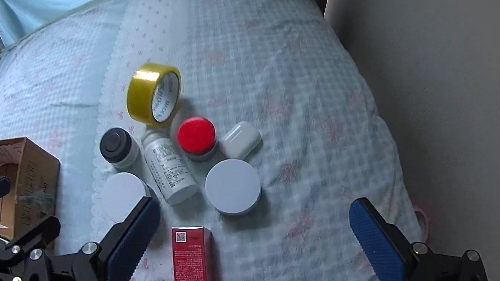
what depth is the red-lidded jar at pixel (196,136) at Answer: around 292 millimeters
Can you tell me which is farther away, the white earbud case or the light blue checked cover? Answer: the light blue checked cover
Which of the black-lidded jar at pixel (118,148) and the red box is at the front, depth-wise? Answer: the red box
